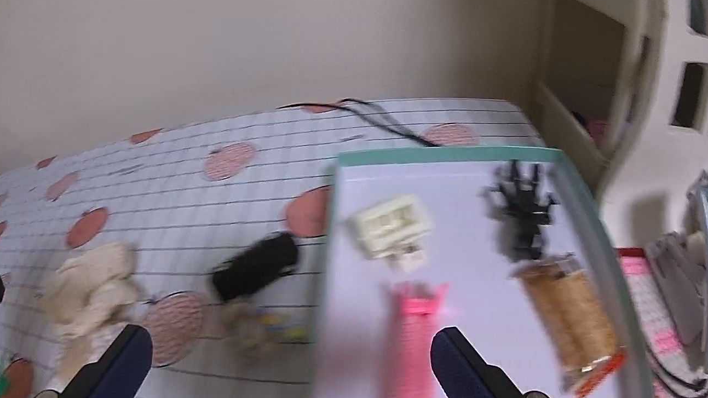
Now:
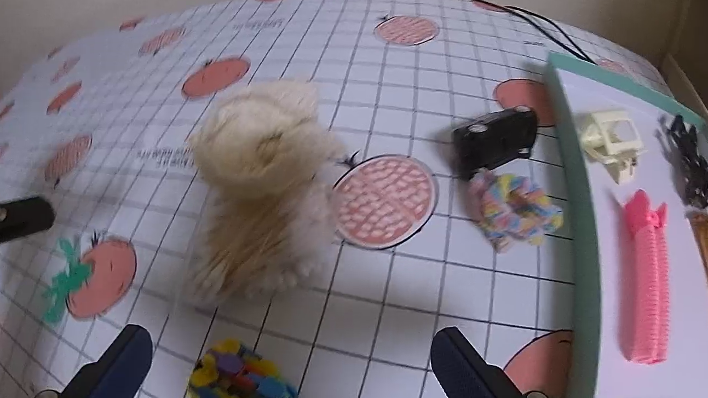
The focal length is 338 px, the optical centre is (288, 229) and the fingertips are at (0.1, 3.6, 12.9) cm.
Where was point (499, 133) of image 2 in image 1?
[249, 264]
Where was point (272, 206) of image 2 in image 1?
[86, 342]
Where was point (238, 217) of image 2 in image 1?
[72, 349]
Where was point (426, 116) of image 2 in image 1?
[216, 251]
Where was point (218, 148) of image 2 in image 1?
[58, 304]
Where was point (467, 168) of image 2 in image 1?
[228, 297]
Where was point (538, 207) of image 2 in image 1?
[269, 325]
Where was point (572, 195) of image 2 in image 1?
[321, 302]
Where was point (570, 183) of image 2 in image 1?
[323, 291]
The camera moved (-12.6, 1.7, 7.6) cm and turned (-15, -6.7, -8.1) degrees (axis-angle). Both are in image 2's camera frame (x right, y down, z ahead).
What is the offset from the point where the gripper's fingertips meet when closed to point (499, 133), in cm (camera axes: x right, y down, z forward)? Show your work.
Match in image 1: (249, 264)
Lens distortion: too large to triangulate
Depth ≈ 16.4 cm
Right of the camera ≈ 12.3 cm
Down from the camera ≈ -5.6 cm
From the fingertips = (right, down, depth) − fingertips = (12.3, -5.6, 16.4) − (0.1, 3.6, 12.9) = (12.2, -9.2, 3.5) cm
Between the fingers? no
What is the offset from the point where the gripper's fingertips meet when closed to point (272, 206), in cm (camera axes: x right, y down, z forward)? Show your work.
Match in image 1: (86, 342)
Lens distortion: too large to triangulate
Depth ≈ 16.7 cm
Right of the camera = (x − centre x) × depth / focal length = (272 − 288) × 16.7 / 338 = -0.8 cm
Down from the camera = (y − centre y) × depth / focal length = (206 − 229) × 16.7 / 338 = -1.1 cm
From the fingertips = (right, down, depth) − fingertips = (-0.8, -1.1, 16.7) − (0.1, 3.6, 12.9) = (-0.9, -4.7, 3.8) cm
Between the fingers? no
